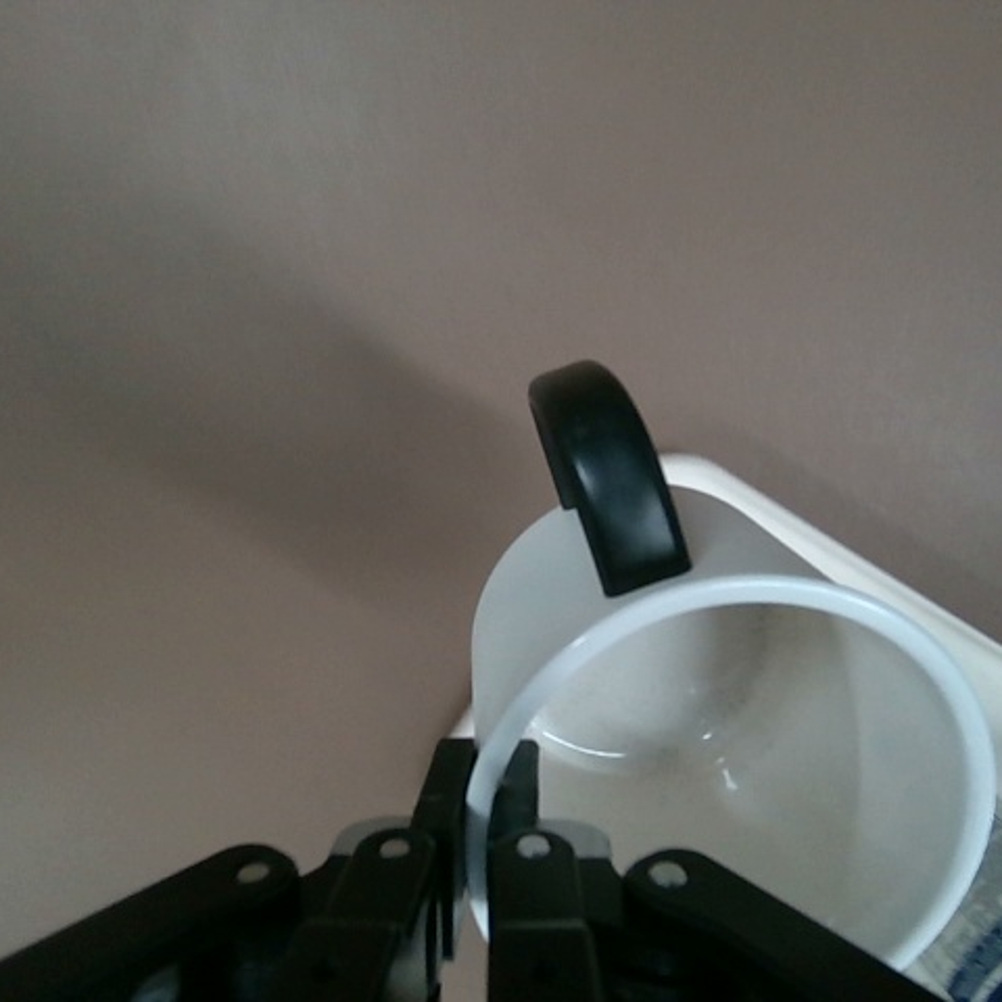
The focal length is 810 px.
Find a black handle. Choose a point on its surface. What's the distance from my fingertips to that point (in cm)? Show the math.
Where the fingertips would meet: at (484, 815), depth ≈ 16.4 cm
Black handle: at (604, 464), depth ≈ 13.9 cm
Ahead = object depth - fingertip depth = 13.9 - 16.4 = -2.5 cm
Right of the fingertips ≈ 2.2 cm
Down from the fingertips ≈ -7.0 cm
Straight-line distance = √(ahead² + right² + down²) = √((-2.5)² + 2.2² + (-7.0)²) = 7.8 cm
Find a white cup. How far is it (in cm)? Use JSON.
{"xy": [740, 710], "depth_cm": 22.1}
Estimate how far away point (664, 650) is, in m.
0.220
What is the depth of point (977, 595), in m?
0.376
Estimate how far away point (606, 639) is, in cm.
13.6
